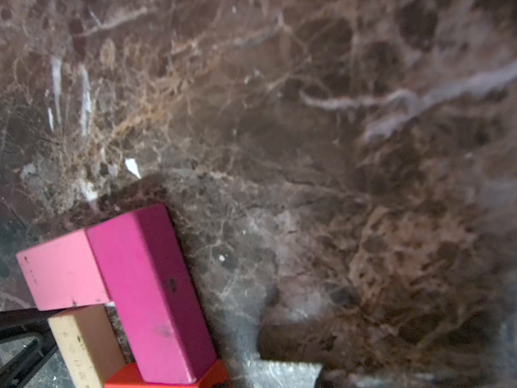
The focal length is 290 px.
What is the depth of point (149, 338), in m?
0.10
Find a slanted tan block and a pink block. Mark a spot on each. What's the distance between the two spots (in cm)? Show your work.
Slanted tan block: at (82, 328), depth ≈ 13.1 cm
Pink block: at (134, 243), depth ≈ 9.6 cm
Offset in the image plane ≈ 5.5 cm
Depth offset = 13.1 - 9.6 = 3.5 cm
Total distance = √(offset in the image plane² + depth offset²) = √(5.5² + 3.5²) = 6.5 cm
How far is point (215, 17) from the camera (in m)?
0.08
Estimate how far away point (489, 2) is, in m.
0.06
